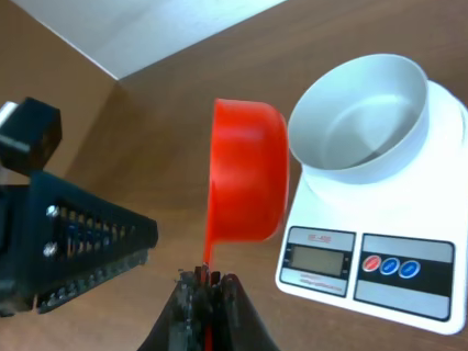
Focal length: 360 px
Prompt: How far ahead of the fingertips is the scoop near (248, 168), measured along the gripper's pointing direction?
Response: Still 3.0 centimetres.

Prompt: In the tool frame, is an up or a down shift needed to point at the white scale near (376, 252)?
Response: Move down.

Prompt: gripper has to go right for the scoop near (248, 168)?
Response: yes

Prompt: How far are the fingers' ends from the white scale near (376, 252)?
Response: Looks like 23.8 centimetres.

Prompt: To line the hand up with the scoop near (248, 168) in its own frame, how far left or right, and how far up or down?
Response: The gripper should go 1.0 centimetres to the right and 2.2 centimetres up.

